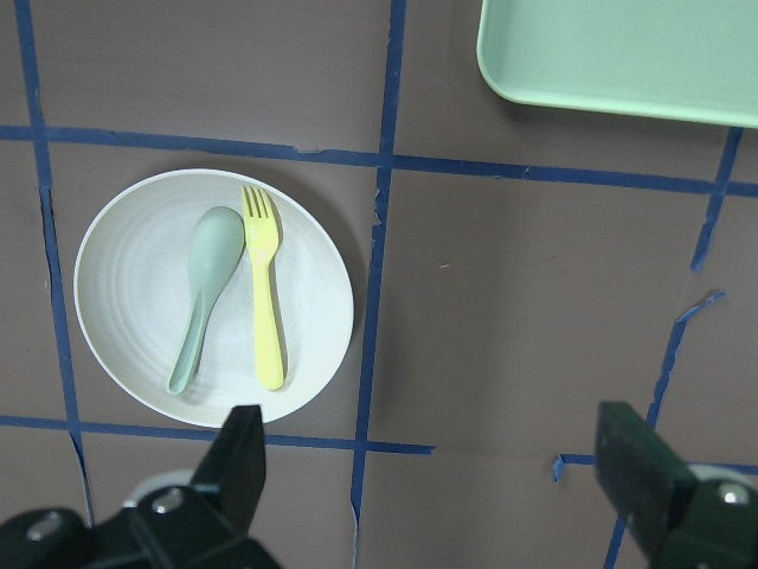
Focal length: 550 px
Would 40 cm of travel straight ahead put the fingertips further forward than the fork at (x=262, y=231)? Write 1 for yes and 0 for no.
1
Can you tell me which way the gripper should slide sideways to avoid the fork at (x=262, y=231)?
Right
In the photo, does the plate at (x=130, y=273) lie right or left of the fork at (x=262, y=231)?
Left
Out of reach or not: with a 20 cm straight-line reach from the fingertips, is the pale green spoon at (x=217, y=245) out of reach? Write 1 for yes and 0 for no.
1
